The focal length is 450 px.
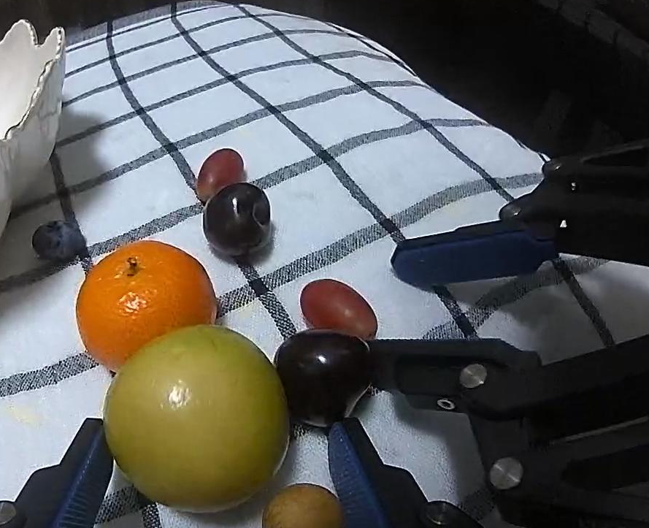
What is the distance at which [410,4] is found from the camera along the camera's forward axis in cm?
55.0

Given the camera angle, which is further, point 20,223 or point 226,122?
point 226,122

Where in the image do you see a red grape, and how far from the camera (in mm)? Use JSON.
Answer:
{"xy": [337, 309], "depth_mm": 140}

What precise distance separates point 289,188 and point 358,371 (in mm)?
106

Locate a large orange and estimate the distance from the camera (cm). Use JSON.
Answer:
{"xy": [145, 303], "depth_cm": 11.9}

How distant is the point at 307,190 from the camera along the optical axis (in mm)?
198

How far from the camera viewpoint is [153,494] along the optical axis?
9.3 cm

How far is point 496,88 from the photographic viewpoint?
514mm

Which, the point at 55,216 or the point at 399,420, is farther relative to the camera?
the point at 55,216

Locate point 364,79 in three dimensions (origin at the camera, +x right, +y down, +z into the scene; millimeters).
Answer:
(30, -116, 268)

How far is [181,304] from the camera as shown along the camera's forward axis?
12.4 centimetres

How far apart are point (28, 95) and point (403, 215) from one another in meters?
0.219

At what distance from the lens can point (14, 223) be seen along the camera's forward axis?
183 mm

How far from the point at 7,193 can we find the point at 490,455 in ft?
0.590

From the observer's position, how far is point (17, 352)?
0.449 feet

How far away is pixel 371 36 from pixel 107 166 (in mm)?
574

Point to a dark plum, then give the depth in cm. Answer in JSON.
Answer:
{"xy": [323, 375], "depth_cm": 11.4}

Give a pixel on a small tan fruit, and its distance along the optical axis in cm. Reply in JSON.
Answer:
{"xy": [304, 526], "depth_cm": 9.4}

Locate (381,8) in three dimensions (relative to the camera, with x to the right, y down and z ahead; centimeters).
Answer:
(10.5, -38.5, 60.1)

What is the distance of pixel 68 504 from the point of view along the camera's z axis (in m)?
0.067

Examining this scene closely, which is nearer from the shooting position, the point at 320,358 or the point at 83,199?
the point at 320,358

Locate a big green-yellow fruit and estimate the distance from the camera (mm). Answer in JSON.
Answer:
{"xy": [196, 416], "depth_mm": 92}
